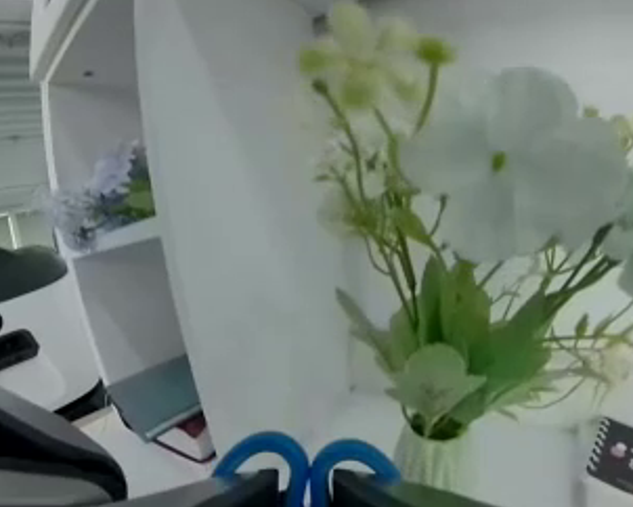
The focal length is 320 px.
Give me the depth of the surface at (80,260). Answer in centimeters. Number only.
36.7
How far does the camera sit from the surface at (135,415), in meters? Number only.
0.267
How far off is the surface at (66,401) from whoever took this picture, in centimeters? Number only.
59.8
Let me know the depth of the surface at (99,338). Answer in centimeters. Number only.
38.0
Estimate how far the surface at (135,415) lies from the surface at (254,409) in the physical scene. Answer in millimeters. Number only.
131
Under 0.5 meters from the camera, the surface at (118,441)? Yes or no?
Yes
